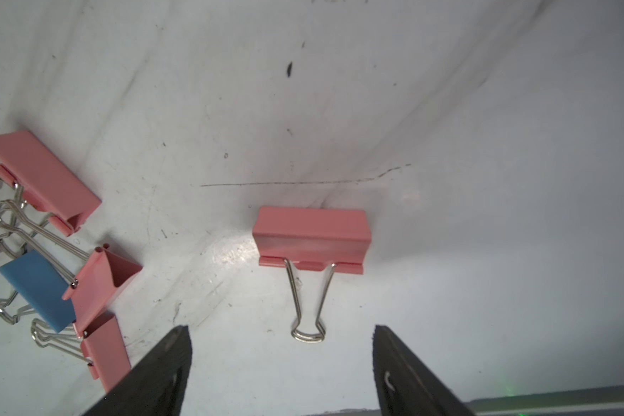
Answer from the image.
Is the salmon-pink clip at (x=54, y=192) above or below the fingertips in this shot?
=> The salmon-pink clip at (x=54, y=192) appears above the fingertips in the shot.
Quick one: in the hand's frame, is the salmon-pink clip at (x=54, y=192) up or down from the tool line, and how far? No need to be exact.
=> Roughly 4 centimeters up.
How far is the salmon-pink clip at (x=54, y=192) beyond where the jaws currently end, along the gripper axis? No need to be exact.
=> The salmon-pink clip at (x=54, y=192) is 4 centimeters ahead.
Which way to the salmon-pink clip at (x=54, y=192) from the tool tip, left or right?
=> Pretty sure it's left.
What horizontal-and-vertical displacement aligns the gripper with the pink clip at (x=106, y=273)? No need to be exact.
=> It needs 9 centimeters to the left and 0 centimeters up.
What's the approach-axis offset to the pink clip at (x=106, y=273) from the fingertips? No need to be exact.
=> About 3 centimeters along the axis.
